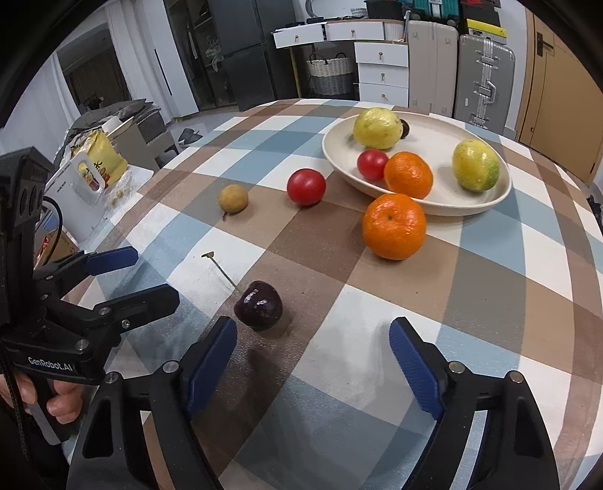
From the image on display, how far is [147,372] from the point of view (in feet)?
0.396

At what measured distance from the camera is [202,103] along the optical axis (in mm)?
2066

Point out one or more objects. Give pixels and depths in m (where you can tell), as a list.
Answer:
- white oval plate (444, 203)
- red tomato (306, 186): 0.171 m
- dark cherry (259, 305): 0.119 m
- orange (408, 174): 0.149 m
- small tomato (372, 164): 0.176 m
- tan longan (233, 198): 0.185 m

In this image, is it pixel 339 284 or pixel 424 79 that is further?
pixel 424 79

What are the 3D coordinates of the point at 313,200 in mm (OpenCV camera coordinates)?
(1, -48, 179)

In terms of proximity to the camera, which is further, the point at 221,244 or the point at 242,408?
the point at 221,244

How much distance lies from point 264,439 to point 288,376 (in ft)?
0.131

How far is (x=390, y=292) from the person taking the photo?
13.6 centimetres

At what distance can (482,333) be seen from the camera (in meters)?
0.108

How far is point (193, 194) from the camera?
0.238 meters

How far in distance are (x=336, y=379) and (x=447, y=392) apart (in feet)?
0.206

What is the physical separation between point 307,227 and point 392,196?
70 mm

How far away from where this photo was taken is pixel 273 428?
98 millimetres

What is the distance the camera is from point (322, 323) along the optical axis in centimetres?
13.1

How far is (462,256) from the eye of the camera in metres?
0.141

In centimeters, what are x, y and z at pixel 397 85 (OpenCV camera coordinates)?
(53.7, -111.8, 108.3)

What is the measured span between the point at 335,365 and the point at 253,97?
224.1 centimetres
